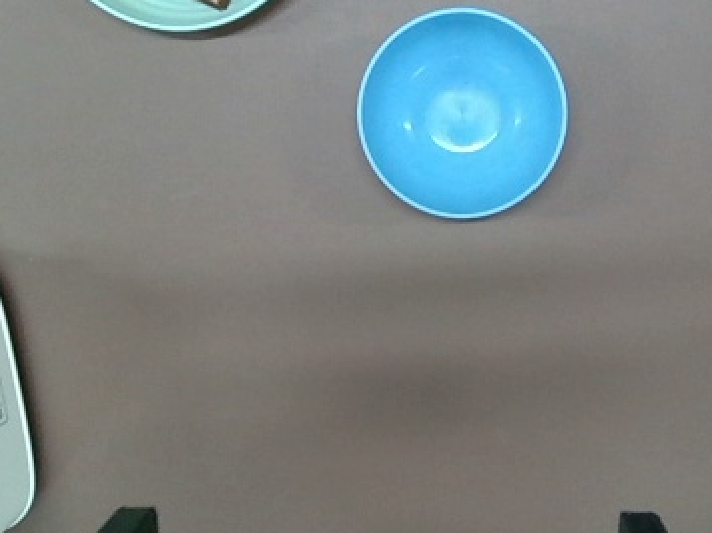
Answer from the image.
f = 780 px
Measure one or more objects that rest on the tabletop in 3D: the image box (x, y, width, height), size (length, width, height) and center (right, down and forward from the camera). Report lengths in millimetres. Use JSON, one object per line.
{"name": "blue bowl", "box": [357, 8, 211, 210], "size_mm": [132, 132, 41], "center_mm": [72, -103, 522]}

